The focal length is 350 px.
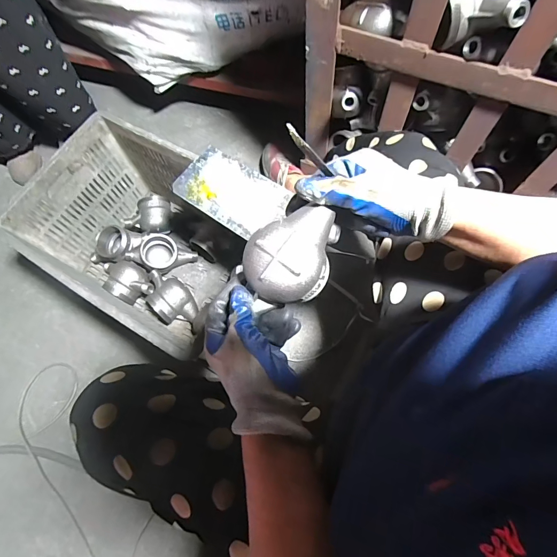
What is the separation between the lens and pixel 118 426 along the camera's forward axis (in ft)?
1.201

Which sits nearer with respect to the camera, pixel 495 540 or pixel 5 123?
pixel 495 540

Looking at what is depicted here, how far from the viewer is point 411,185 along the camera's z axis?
32.5 cm

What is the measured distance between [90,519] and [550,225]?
89.8cm

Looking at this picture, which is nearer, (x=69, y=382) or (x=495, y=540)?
(x=495, y=540)

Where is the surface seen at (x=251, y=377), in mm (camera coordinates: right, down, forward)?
(-22, 81, 288)

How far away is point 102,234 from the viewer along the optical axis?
2.677ft

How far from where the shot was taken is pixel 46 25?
0.715 meters

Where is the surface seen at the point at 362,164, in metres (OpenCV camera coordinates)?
(0.080, -0.109, 0.337)

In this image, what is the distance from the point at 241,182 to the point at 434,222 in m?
0.402

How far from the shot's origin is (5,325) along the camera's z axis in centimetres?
84.0

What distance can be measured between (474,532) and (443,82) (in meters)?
0.550

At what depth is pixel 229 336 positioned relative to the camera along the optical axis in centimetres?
30.8

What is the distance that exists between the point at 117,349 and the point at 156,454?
20.59 inches

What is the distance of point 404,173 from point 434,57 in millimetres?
270

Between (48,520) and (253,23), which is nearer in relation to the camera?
(48,520)

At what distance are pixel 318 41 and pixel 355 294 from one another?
51.1 centimetres

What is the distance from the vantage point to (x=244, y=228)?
603 millimetres

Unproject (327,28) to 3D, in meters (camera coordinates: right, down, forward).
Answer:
(0.072, -0.364, 0.512)

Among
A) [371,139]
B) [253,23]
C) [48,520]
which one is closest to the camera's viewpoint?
[371,139]

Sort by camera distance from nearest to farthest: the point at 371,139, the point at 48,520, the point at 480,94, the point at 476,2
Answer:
the point at 476,2 < the point at 480,94 < the point at 371,139 < the point at 48,520

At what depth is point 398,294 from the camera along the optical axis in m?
0.459

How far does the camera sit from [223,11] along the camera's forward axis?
0.765m
